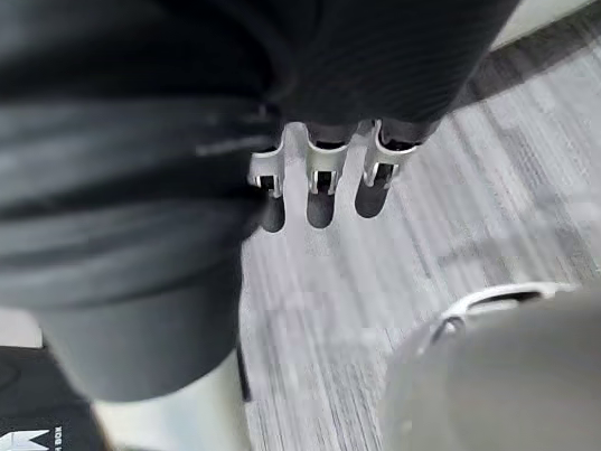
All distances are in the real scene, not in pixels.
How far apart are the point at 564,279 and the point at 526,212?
4.47 inches

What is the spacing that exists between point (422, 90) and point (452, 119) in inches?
24.91

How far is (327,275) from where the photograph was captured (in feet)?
2.06

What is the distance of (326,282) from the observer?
626 millimetres

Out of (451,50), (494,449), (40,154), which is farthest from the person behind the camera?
(494,449)

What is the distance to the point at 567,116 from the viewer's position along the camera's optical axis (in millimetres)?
561

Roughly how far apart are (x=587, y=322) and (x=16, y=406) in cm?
60.7

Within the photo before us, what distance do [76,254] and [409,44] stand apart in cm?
6.6

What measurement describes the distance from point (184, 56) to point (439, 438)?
0.579 ft

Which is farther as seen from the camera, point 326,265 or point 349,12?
point 326,265

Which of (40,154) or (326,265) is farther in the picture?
(326,265)

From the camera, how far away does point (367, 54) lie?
0.211ft

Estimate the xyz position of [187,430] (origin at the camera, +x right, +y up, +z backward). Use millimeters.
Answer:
(-22, -39, -62)

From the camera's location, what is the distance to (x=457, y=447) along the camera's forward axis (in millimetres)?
138

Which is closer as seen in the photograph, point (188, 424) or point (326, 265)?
point (188, 424)

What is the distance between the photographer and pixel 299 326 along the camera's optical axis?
24.35 inches

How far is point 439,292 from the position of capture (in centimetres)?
54.8

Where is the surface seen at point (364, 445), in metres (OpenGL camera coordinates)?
(0.102, -0.352, -0.516)

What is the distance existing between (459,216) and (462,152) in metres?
0.12

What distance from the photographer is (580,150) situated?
539 millimetres

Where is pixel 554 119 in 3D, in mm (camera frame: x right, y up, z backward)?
(412, 172, -569)

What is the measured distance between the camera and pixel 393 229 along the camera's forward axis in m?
0.61

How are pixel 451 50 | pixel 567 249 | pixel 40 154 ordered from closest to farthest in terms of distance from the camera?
1. pixel 40 154
2. pixel 451 50
3. pixel 567 249
